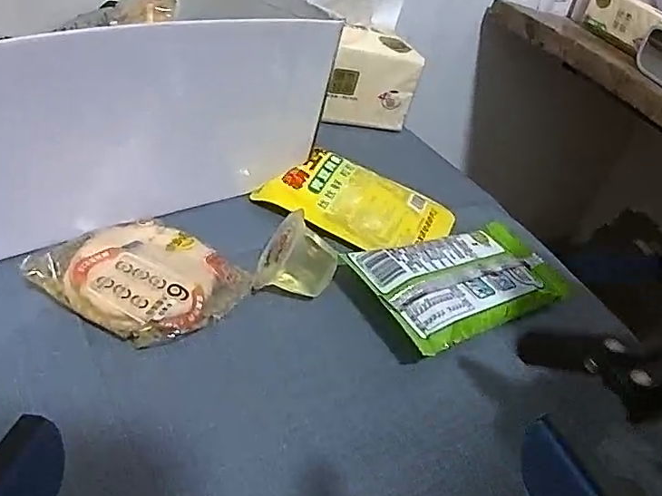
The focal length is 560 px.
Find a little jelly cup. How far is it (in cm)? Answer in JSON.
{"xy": [303, 256], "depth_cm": 28.5}
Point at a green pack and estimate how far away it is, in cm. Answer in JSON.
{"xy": [452, 287], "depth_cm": 29.5}
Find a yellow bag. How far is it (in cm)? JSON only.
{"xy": [357, 201], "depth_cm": 35.9}
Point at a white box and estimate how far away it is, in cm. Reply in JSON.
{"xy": [53, 147], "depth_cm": 24.9}
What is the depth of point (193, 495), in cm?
19.8
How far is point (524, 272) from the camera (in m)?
0.33
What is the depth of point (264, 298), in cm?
29.2
